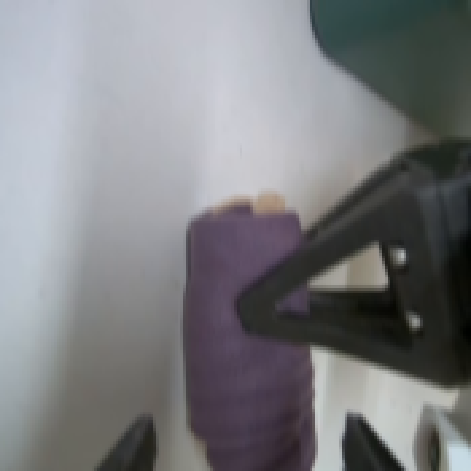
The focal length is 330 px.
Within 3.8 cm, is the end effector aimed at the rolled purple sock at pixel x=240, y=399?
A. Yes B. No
A.
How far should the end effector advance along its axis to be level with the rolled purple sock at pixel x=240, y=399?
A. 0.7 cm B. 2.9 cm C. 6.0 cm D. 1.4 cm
B.
